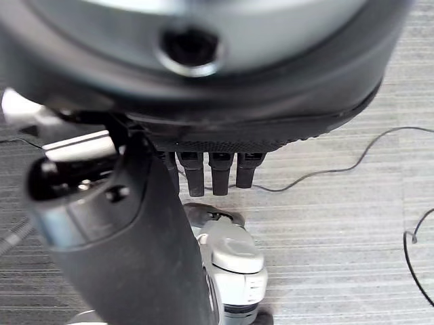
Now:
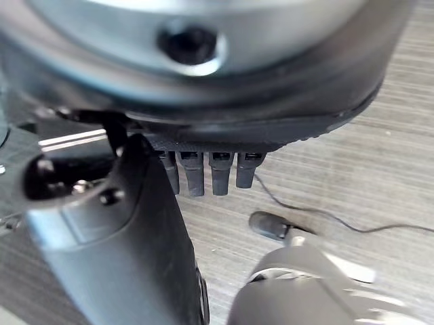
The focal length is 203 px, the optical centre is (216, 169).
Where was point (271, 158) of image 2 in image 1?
hidden
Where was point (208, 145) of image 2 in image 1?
on the gripper
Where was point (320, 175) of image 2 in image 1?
hidden
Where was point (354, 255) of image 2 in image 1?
[282, 212]
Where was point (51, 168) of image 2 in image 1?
on the gripper
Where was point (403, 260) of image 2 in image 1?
[320, 203]
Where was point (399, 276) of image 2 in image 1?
[321, 217]
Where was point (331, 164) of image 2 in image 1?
hidden
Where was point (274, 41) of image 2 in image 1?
moved
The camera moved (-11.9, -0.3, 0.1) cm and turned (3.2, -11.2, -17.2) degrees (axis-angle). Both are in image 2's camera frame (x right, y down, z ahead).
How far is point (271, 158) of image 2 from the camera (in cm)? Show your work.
Match in image 1: hidden, so can't triangulate
Depth by eye ≈ 61.6 cm
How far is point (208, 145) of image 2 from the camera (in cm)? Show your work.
Match in image 1: it moves with the camera, so can't triangulate
Depth by eye ≈ 8.9 cm
